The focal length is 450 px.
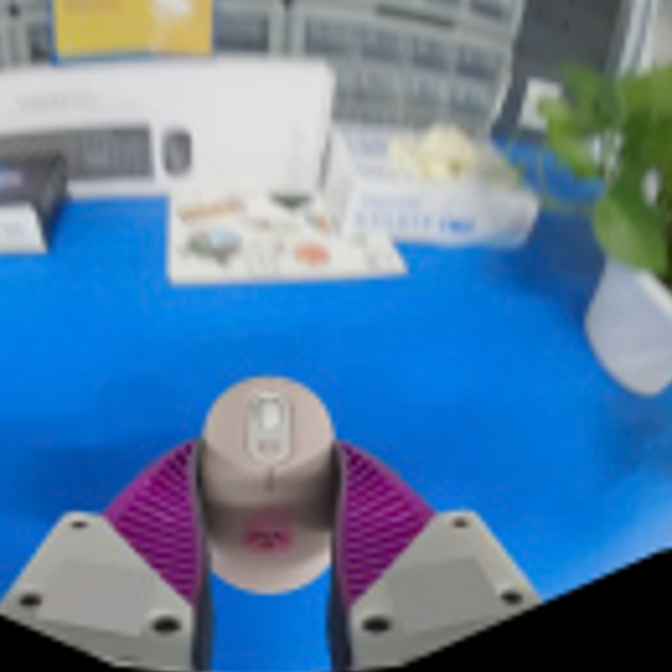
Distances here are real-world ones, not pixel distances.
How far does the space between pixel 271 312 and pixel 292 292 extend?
2.9 cm

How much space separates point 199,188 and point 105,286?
0.159 metres

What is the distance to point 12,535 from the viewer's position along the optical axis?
0.624ft

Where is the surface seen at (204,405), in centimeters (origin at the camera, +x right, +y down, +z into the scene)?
(-8.3, 4.7, 28.2)

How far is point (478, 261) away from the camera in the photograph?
1.474 ft

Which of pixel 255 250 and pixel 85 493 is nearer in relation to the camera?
pixel 85 493

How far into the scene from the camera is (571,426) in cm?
32.5

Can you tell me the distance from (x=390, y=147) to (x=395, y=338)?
7.91 inches

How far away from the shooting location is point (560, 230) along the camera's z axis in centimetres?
54.1

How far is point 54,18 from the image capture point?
0.257m

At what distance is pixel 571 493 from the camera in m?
0.283

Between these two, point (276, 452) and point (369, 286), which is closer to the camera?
point (276, 452)

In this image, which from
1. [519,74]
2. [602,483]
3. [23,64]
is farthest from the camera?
[519,74]

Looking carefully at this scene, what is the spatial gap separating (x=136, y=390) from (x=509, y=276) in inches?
14.29

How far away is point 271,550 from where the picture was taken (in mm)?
138

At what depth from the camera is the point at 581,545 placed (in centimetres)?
25.5

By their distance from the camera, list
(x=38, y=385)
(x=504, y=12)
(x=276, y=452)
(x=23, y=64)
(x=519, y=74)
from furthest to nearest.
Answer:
(x=519, y=74), (x=504, y=12), (x=23, y=64), (x=38, y=385), (x=276, y=452)

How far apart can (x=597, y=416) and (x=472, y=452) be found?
13.7cm

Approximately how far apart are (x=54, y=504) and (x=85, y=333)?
135 millimetres

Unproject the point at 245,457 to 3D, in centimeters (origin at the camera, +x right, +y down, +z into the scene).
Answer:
(-2.5, 3.5, 12.5)

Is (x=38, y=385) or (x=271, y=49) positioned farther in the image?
(x=271, y=49)

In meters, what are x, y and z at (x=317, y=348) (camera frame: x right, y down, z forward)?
(-0.013, 0.010, 0.333)

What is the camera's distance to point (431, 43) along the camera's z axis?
43.0 cm
